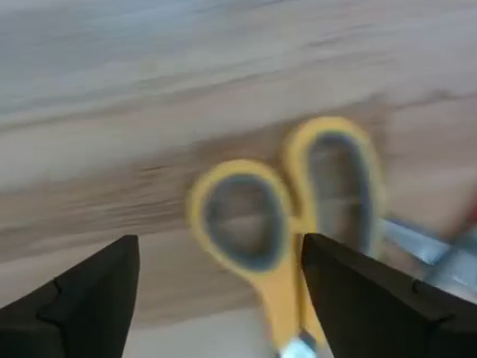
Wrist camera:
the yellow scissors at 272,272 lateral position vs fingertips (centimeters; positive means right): +2.2
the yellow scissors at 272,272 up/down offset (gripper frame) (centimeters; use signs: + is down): +2.7
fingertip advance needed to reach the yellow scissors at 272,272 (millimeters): 31
